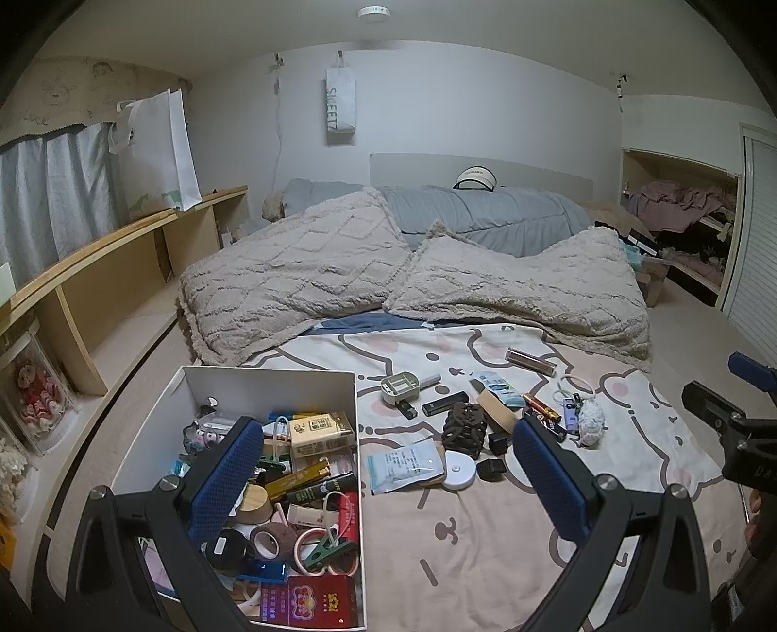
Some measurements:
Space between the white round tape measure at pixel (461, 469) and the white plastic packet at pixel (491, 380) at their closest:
4.6 inches
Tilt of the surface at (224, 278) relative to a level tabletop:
19 degrees
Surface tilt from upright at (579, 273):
66 degrees
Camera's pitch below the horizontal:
29 degrees
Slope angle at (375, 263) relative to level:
41 degrees
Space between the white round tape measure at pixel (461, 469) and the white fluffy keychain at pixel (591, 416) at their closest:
7.1 inches
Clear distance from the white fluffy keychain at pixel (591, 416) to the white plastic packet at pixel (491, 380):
2.8 inches
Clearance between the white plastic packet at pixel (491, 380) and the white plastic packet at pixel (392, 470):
5.3 inches
